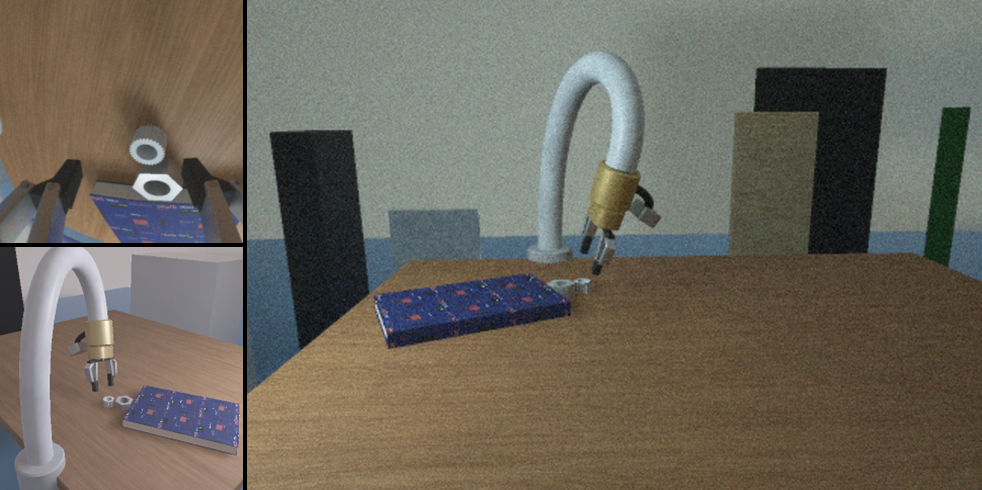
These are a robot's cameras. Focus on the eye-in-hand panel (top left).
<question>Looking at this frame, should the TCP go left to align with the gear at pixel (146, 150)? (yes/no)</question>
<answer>no</answer>
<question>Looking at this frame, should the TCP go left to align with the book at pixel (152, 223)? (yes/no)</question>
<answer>no</answer>
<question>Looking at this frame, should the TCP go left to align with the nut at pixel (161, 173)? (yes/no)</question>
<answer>no</answer>
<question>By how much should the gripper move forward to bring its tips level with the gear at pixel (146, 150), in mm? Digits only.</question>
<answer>41</answer>
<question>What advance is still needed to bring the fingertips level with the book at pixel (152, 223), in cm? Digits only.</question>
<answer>4.9</answer>
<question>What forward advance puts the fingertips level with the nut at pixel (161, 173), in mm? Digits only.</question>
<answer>28</answer>
